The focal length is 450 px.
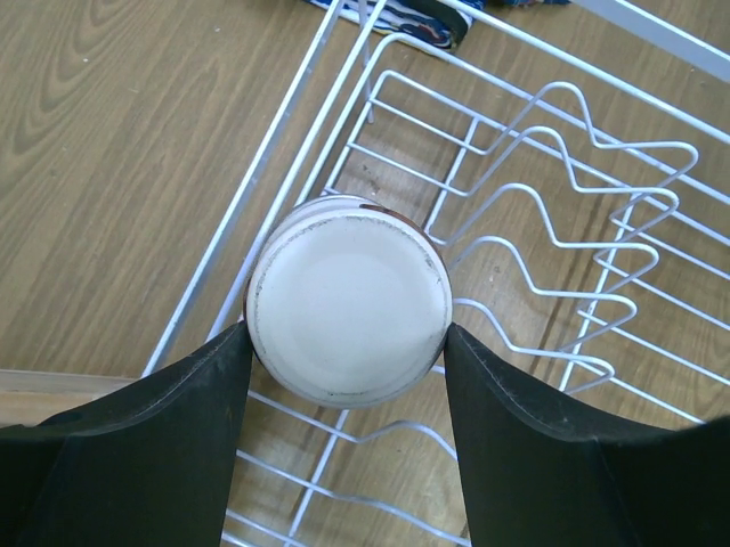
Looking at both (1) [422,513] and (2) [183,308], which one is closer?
(2) [183,308]

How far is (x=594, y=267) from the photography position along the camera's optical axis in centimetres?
29.1

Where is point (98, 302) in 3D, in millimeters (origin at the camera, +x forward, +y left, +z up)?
(256, 156, -14)

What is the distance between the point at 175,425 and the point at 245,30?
0.885ft

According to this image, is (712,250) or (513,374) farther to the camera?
(712,250)

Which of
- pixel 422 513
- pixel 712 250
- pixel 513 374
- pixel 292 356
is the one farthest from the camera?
pixel 712 250

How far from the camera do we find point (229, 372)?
0.395 feet

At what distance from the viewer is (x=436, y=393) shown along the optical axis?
273 mm

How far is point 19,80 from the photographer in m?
0.26

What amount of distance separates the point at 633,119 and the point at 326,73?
0.689 ft

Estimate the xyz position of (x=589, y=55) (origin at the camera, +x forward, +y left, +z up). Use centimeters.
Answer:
(30.3, -15.2, 15.4)

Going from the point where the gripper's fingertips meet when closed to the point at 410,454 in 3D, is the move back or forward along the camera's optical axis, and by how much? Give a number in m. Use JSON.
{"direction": "forward", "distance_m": 0.119}

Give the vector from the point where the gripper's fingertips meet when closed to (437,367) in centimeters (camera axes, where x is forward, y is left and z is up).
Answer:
(11.9, -4.8, -3.4)

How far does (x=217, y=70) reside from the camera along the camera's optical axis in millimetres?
275

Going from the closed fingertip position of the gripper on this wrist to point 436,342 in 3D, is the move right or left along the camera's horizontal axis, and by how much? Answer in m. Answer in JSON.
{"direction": "right", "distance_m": 0.028}

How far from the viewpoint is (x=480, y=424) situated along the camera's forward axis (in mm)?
99

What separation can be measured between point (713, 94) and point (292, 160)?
0.974 ft

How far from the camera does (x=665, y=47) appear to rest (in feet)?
0.60

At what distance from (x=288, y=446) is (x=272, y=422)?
0.02 metres

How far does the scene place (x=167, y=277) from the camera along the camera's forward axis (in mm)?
262

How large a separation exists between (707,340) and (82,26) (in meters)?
0.45

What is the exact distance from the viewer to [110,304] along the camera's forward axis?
25.7 cm

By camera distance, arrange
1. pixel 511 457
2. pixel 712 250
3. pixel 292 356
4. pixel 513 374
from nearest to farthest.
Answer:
1. pixel 511 457
2. pixel 513 374
3. pixel 292 356
4. pixel 712 250

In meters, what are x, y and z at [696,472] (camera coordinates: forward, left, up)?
(0.039, -0.029, -0.017)

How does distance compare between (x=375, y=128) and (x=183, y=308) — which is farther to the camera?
(x=375, y=128)

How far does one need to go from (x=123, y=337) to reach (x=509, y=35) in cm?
31.1

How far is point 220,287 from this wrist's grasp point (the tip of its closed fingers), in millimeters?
141
